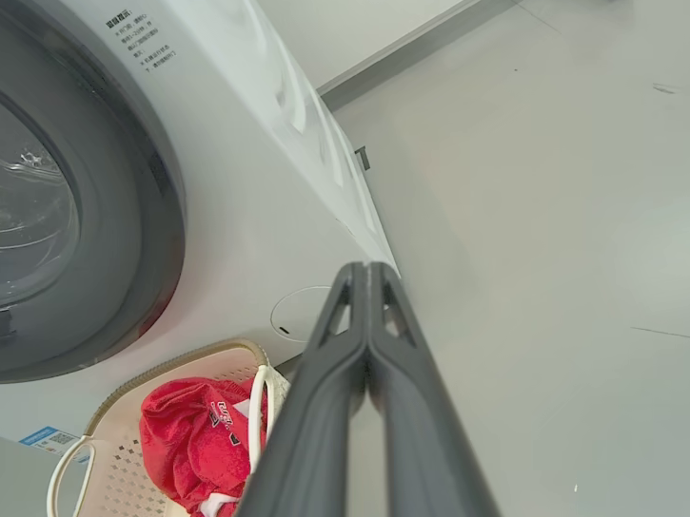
The z-distance from the camera to the point at (76, 148) is 35.9 centimeters.
Between the point at (555, 516) and the point at (633, 242), the one that lies farther from the camera is the point at (633, 242).
Of the point at (20, 47) and the point at (276, 366), the shallower in depth is the point at (20, 47).
Given the point at (509, 454) and the point at (421, 6), the farther one from the lens is the point at (421, 6).
The segment joining the point at (76, 148) and the point at (509, 454) has a length of 46.4 centimeters.
